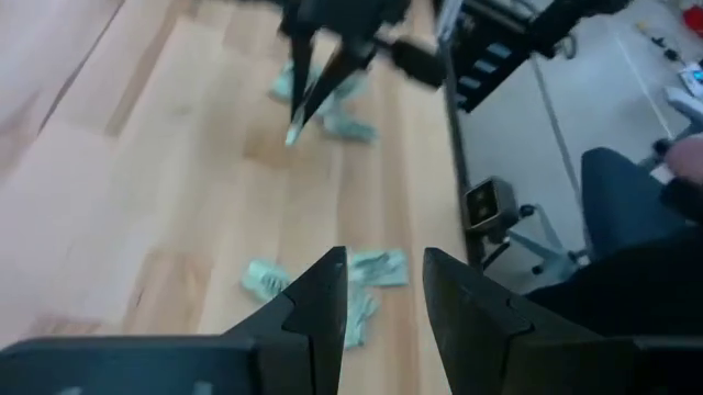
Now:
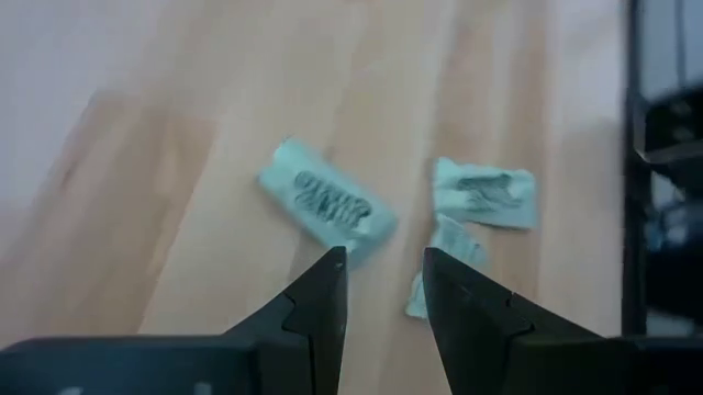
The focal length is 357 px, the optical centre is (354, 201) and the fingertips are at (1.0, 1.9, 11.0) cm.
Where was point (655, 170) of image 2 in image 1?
[481, 235]
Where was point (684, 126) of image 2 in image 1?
[484, 207]
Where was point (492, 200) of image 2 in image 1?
[379, 270]
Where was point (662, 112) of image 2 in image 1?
[473, 200]
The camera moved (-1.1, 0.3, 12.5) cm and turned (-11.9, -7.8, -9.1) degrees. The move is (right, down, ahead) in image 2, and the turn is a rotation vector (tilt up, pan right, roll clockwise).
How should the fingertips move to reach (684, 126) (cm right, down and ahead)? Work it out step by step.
Same point in image 1: (484, 207)
Lens distortion: small
Without the rotation = (484, 207) rotated by (11.9, 7.8, 9.1) degrees = (548, 157)
Shift in x = 548 - 684 = -136 px
Pixels from centre = 548 - 354 = 194 px
Depth = (focal length × move right - pixels from centre × move ahead) / shift = (357 × (-1.1) - 194 × 12.5) / (-136) = (-392.7 - 2425) / (-136) = -2817.7 / (-136) = 20.7 cm
Right of the camera ≈ 19.4 cm
Down from the camera ≈ -4.4 cm
Offset = (right, down, depth) - fingertips = (19.4, -4.4, 20.7) - (1.0, 1.9, 11.0) = (18.4, -6.3, 9.7) cm
Between the fingers? no
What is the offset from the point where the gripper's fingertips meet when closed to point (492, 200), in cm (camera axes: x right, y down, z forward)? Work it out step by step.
Same point in image 1: (379, 270)
Lens distortion: small
Without the rotation = (379, 270) rotated by (11.9, 7.8, 9.1) degrees = (422, 203)
Shift in x = 422 - 492 = -70 px
Pixels from centre = 422 - 354 = 68 px
Depth = (focal length × move right - pixels from centre × move ahead) / shift = (357 × (-1.1) - 68 × 12.5) / (-70) = (-392.7 - 850) / (-70) = -1242.7 / (-70) = 17.8 cm
Right of the camera = (x - centre x) × depth / focal length = (492 - 354) × 17.8 / 357 = 6.9 cm
Down from the camera = (y - centre y) × depth / focal length = (200 - 201) × 17.8 / 357 = 0.0 cm
Offset = (right, down, depth) - fingertips = (6.9, 0.0, 17.8) - (1.0, 1.9, 11.0) = (5.9, -1.9, 6.8) cm
Between the fingers? no
